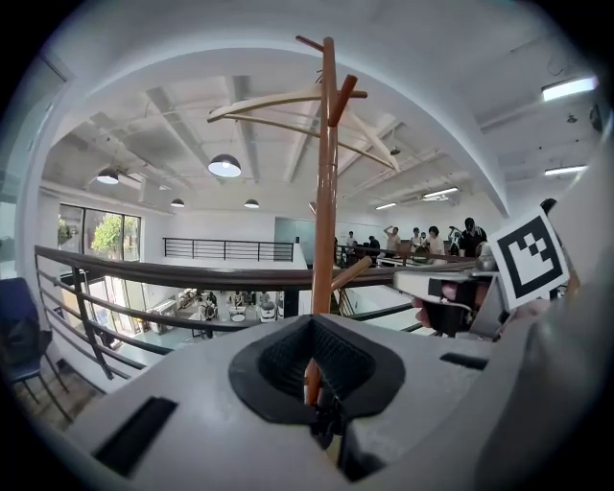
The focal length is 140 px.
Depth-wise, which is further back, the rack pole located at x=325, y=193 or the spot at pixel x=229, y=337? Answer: The rack pole located at x=325, y=193 sits farther back.
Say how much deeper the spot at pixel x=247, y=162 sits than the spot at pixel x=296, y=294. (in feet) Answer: 11.9 ft farther.
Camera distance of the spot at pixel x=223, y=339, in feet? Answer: It's roughly 0.2 ft from the lens.
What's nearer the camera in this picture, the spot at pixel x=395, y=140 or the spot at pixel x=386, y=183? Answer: That would be the spot at pixel x=395, y=140.
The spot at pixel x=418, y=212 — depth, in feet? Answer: 16.9 ft.
